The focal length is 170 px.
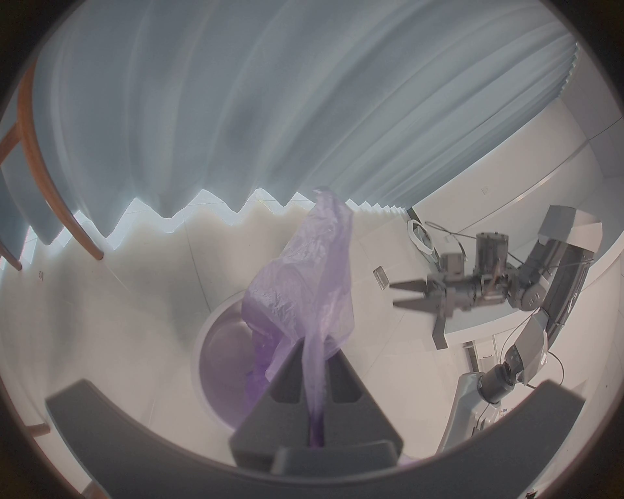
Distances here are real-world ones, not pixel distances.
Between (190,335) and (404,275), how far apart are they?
1180 millimetres

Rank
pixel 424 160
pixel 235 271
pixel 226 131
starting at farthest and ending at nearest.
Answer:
pixel 424 160 > pixel 235 271 > pixel 226 131

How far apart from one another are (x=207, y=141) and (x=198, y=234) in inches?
9.98

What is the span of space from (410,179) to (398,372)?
3.612 ft

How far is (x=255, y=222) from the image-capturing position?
555mm

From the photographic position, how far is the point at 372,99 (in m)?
0.310

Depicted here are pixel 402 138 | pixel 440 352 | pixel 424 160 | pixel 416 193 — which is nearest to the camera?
pixel 402 138

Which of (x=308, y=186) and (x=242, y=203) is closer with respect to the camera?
(x=242, y=203)

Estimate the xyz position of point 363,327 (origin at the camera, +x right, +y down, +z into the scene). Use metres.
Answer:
(0.211, 0.322, 0.636)

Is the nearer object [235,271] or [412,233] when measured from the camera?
[235,271]

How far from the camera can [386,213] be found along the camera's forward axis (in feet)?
4.262

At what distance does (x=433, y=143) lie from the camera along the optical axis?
0.621 m

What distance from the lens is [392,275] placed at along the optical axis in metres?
0.951

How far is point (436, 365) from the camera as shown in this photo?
871mm

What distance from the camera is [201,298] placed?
0.364m

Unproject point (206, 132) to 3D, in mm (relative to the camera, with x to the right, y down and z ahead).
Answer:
(-208, -233, 255)

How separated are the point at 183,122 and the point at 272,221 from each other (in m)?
0.434

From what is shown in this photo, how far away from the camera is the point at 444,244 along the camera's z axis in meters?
1.524

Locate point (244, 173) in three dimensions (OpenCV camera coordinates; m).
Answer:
(-0.165, -0.188, 0.375)

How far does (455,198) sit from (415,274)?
950 millimetres

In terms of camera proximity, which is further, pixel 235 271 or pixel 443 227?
pixel 443 227

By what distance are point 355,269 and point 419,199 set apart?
1.303m

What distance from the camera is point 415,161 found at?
0.743 meters
